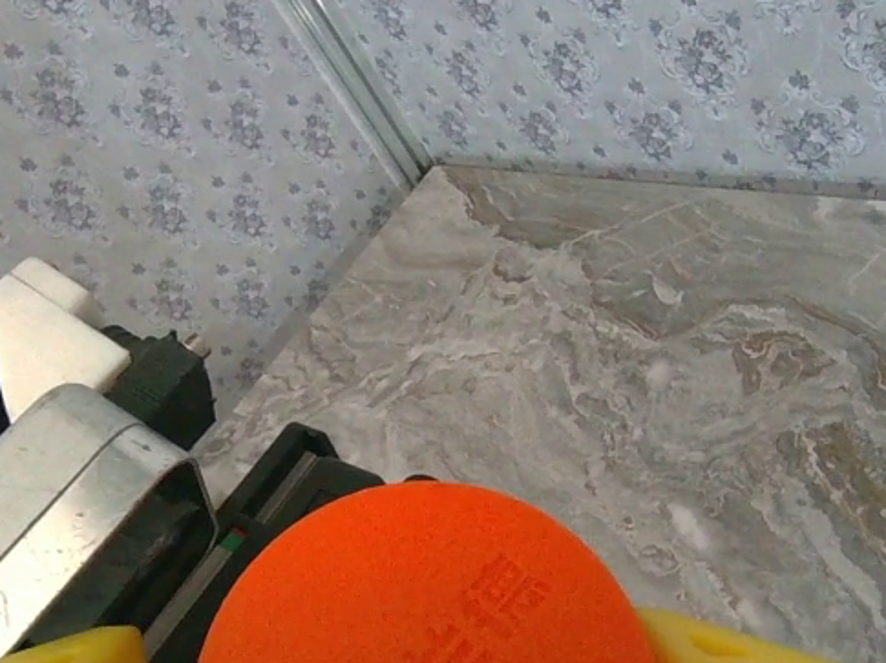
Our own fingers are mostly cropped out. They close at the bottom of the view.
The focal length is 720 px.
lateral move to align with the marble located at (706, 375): Right: 21 cm.
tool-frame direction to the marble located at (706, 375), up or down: Down.
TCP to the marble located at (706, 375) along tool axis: 34 cm.
